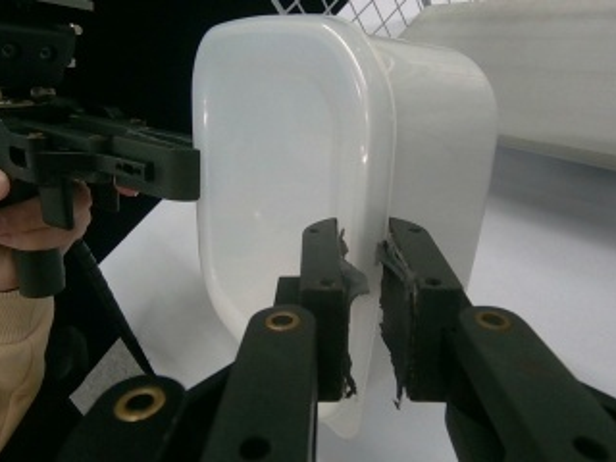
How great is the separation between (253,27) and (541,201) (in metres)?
0.202

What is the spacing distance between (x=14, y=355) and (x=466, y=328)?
12.27 inches

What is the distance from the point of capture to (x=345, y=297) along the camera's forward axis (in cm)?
7.5

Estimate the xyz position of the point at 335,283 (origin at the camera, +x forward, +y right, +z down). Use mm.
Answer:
(76, 5, 10)

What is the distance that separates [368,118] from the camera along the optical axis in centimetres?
9.6

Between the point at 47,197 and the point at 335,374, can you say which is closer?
the point at 335,374

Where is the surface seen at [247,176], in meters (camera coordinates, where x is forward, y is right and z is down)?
(0.172, -0.024, -0.022)

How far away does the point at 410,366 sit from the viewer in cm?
7.8

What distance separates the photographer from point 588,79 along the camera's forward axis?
0.269 m

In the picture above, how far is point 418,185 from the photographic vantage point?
5.23 inches

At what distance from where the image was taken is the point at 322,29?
108mm

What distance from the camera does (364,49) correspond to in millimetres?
100

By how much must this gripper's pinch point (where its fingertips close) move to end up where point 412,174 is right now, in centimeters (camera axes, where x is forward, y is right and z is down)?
(1.6, 1.9, -2.4)

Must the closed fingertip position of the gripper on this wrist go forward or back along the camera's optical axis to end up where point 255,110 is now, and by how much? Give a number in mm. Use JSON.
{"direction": "forward", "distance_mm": 50}

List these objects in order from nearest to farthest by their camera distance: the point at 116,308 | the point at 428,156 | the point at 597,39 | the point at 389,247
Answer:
the point at 389,247 < the point at 428,156 < the point at 597,39 < the point at 116,308

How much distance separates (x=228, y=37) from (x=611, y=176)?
0.227 m

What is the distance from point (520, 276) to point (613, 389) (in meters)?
0.072

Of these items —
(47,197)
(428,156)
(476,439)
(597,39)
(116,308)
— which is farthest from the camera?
(116,308)

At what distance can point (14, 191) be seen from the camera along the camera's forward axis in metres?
0.211

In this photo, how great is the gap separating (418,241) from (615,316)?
6.58 inches

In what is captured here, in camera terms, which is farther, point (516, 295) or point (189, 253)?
point (189, 253)

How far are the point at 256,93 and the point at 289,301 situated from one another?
0.330 ft

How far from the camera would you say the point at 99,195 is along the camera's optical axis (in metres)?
0.238

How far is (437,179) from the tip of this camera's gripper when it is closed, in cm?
4.8

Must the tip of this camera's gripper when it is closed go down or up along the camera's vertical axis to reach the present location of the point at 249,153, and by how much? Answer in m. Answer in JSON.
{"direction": "up", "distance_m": 0.038}

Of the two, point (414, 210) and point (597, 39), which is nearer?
point (414, 210)

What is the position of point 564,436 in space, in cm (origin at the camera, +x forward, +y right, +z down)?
(4.6, 2.9, 2.3)
